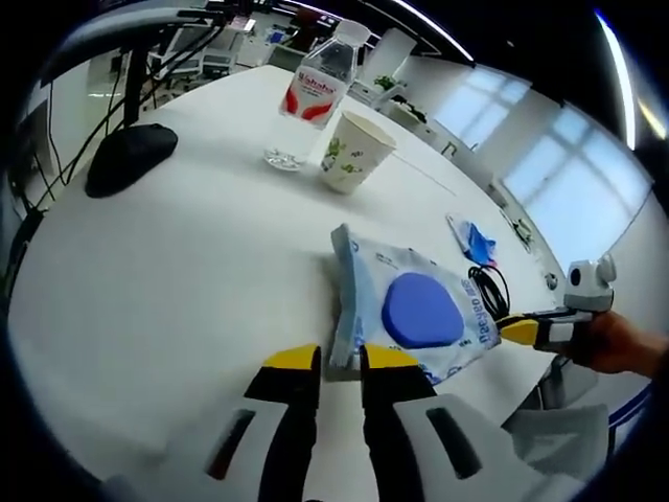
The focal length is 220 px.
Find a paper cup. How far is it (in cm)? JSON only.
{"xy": [350, 152], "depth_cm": 20.9}
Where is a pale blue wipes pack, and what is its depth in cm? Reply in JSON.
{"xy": [418, 314], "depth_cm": 16.9}
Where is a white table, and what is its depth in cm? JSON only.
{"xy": [178, 272], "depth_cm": 10.9}
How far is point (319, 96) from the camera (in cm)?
16.4
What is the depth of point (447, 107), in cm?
333.8
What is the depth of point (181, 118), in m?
0.19
